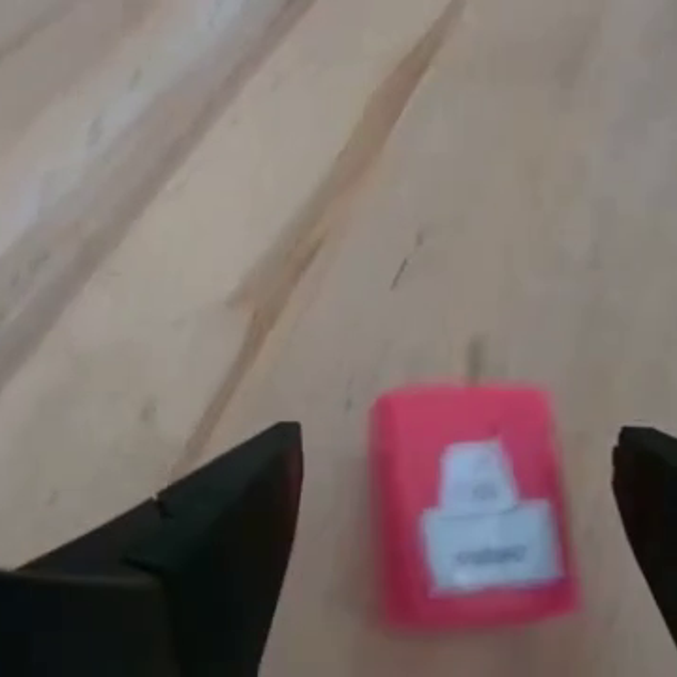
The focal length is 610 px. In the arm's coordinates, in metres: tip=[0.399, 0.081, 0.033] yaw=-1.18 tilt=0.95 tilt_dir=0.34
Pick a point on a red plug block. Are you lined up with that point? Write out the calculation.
Red plug block: at (474, 561)
Spot straight below the gripper: (454, 444)
Error right in the image ≈ 0.002 m
Error up in the image ≈ -0.020 m
Image right, in the arm's axes = (cos(yaw), sin(yaw)) = (cos(-1.18), sin(-1.18)) = (0.381, -0.925)
Image up, in the arm's axes = (-sin(yaw), cos(yaw)) = (0.925, 0.381)
Move = error right × image right + error up × image up = 0.002 × (0.381, -0.925) + (-0.020) × (0.925, 0.381) = (-0.018, -0.009) m
Target = tip + move = (0.399, 0.081) + (-0.018, -0.009) = (0.381, 0.072) m
Length of the move = √((-0.018)² + (-0.009)²) = 0.02012 m
Lined up (within 0.02 m)? 0.02012 ≥ 0.02, so no
